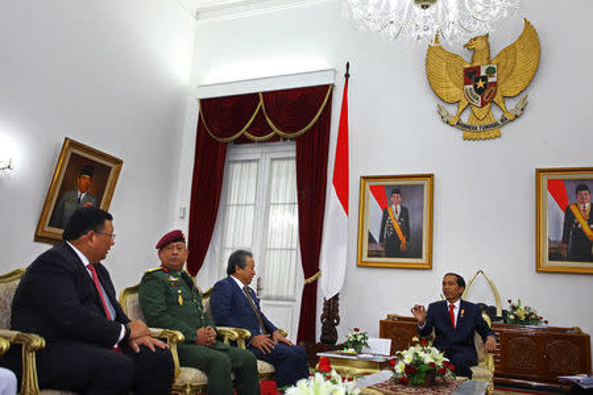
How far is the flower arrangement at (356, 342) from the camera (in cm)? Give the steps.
Edge pixels: (357, 327), (357, 353)
Physical size ≈ 25.6 cm
Apparent size = 353 - 327 = 26 px
Focal length ≈ 550 px
Depth = focal length * physical size / apparent size = 550 * 25.6 / 26 = 541.5 cm
